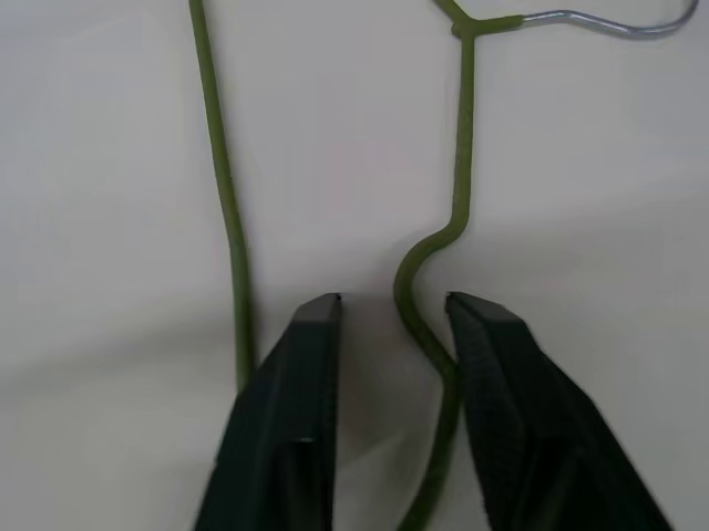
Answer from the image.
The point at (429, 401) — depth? 9.6 cm
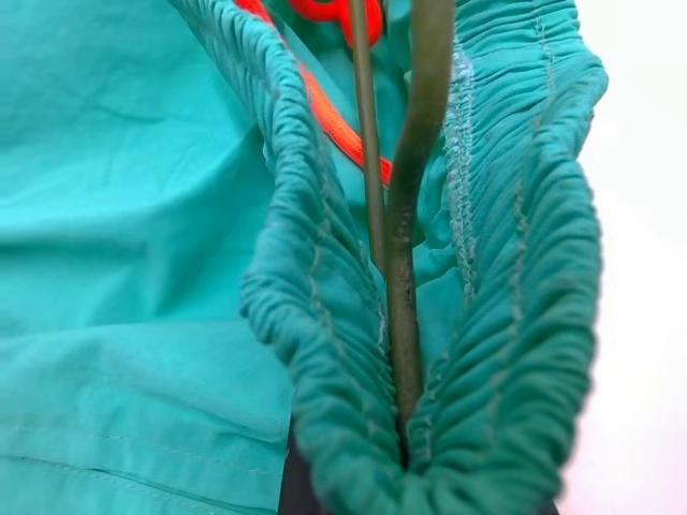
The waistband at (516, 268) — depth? 7.3 cm
